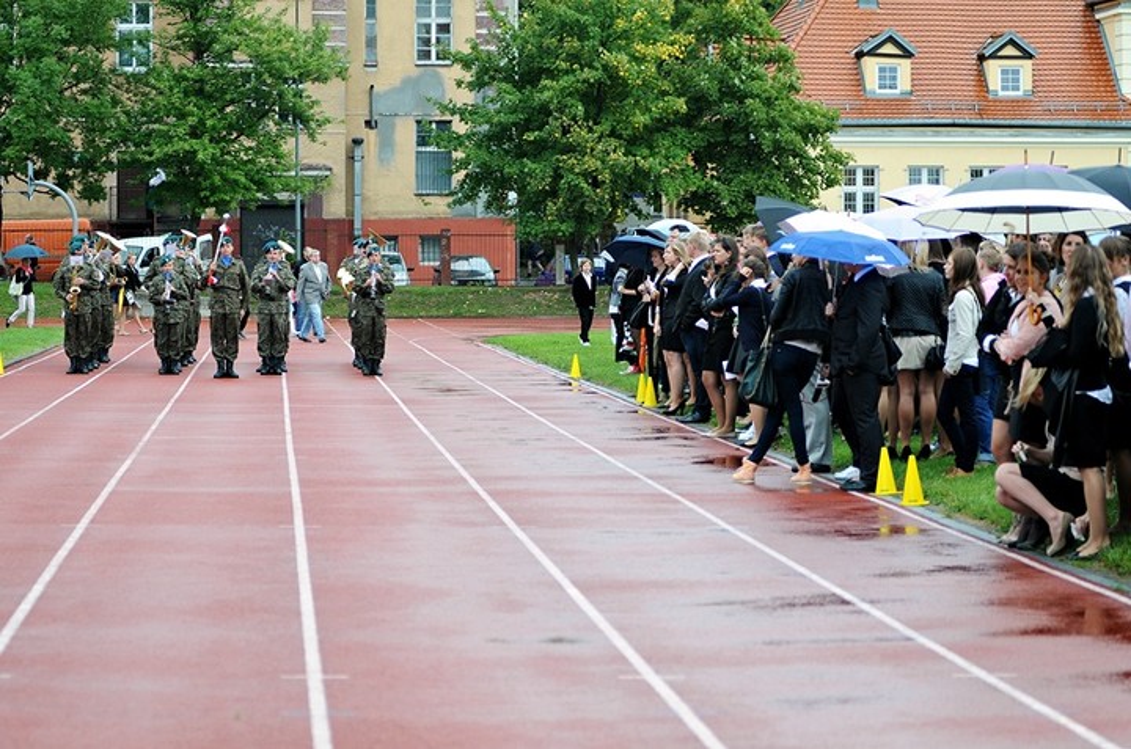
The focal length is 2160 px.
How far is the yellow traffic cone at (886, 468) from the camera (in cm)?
1678.1
